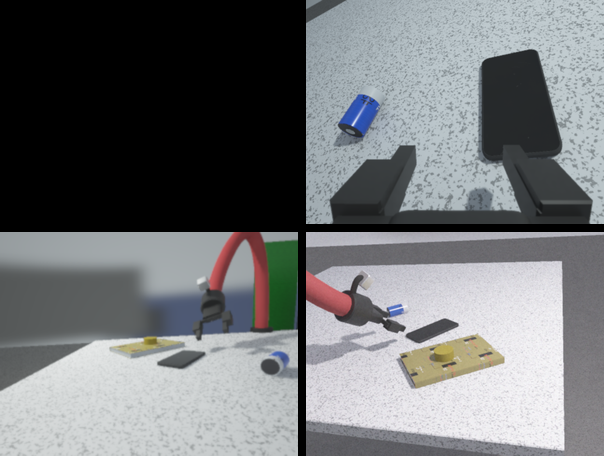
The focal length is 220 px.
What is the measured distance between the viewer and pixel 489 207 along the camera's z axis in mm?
178

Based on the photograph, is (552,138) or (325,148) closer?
(552,138)

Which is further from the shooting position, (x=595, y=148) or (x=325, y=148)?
(x=325, y=148)

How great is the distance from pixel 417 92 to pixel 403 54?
10.8cm

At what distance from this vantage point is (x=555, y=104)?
21.8 cm

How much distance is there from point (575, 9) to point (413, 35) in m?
0.27

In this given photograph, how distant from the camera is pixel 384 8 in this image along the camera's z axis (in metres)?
0.55

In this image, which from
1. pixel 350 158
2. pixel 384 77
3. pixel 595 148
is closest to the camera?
pixel 595 148

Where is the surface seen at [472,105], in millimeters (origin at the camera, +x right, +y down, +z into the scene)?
(21, -8, 253)

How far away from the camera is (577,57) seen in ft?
0.81

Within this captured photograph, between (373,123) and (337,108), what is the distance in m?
0.09

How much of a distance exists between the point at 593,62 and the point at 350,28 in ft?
1.74

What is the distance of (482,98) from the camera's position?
0.24 metres

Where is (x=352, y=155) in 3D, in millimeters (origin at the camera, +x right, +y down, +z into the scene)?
(-124, 52, 265)

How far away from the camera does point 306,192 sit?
0.25m

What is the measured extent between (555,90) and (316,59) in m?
0.49

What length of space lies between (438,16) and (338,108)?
0.820 feet

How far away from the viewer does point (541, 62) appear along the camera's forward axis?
0.26 meters

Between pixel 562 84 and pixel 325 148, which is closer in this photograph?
pixel 562 84

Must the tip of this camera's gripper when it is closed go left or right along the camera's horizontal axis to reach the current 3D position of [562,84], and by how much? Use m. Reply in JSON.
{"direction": "right", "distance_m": 0.110}

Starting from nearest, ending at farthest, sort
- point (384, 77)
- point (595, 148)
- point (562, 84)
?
point (595, 148)
point (562, 84)
point (384, 77)

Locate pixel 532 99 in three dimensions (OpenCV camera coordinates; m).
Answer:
(0.078, -0.013, 0.221)

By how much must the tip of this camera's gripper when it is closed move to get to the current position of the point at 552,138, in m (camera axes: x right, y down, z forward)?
(0.081, -0.009, 0.028)

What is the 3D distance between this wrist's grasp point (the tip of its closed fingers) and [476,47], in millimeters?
205

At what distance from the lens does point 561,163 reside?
181 millimetres

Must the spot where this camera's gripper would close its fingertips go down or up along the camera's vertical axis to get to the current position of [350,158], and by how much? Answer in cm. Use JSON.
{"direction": "down", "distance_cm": 2.5}

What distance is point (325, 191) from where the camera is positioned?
0.795ft
